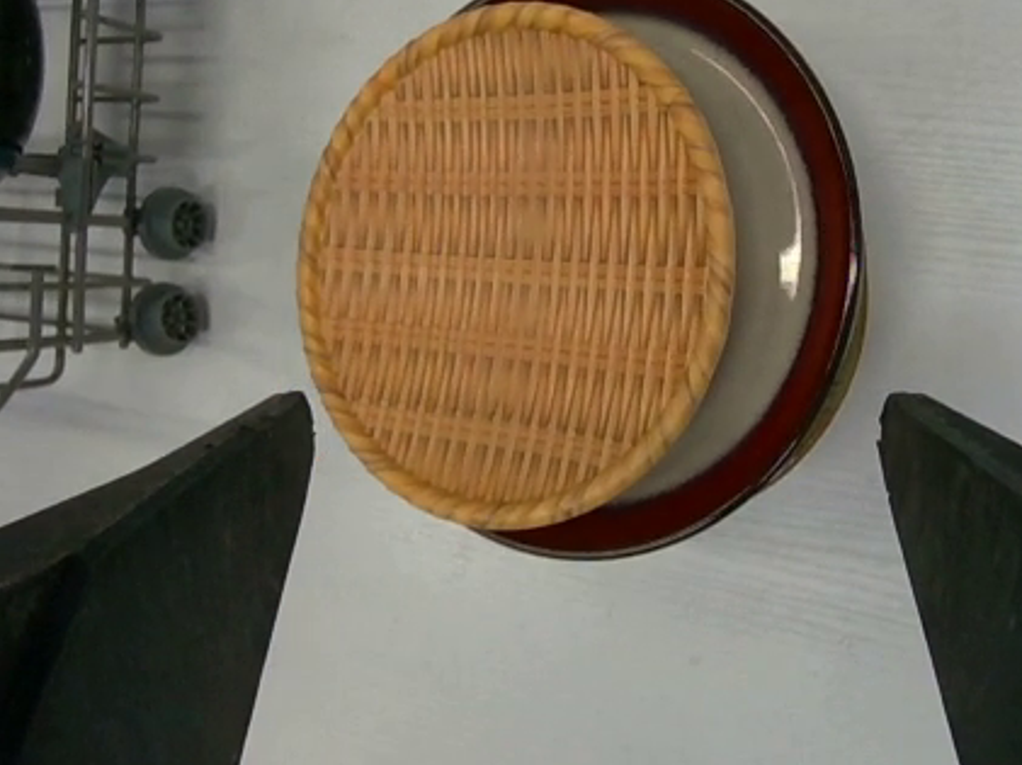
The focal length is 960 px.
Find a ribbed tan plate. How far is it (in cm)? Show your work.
Pixel: (513, 275)
Endpoints: (515, 3), (515, 528)
Apparent size = 528 - 3 = 525 px
True size: about 17.2 cm
Depth = focal length * true size / apparent size = 960 * 17.2 / 525 = 31.5 cm
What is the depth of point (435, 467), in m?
0.325
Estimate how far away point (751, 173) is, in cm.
30.2
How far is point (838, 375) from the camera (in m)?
0.302
